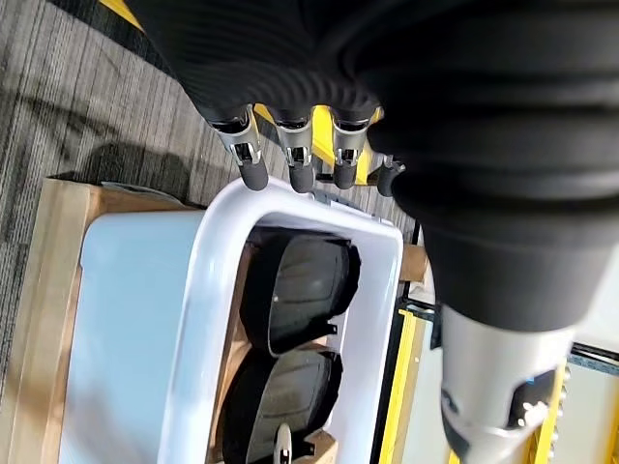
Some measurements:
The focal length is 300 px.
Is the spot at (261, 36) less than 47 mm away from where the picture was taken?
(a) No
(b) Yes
(a)
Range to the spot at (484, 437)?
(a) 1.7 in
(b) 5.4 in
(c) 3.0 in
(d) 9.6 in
(c)
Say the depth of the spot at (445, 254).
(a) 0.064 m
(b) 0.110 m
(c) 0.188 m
(a)
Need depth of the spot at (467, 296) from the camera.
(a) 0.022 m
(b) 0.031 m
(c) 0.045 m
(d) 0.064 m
(d)
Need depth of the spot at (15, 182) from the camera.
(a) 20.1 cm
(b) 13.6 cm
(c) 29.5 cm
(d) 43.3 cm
(d)
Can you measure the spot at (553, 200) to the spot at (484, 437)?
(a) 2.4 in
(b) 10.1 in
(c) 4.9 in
(a)
